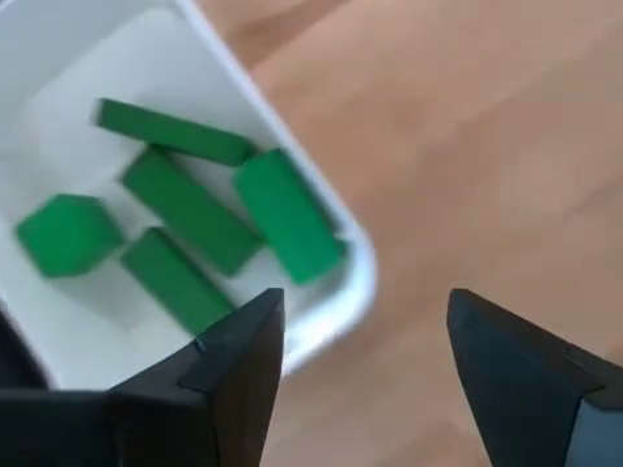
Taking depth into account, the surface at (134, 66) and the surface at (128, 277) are 113mm apart.
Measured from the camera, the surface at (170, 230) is 222mm away.
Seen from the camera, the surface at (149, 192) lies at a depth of 214mm.
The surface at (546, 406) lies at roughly 67mm from the camera.
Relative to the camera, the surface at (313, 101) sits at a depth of 223mm.
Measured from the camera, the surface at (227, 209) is 214mm away.
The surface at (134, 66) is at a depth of 231mm.
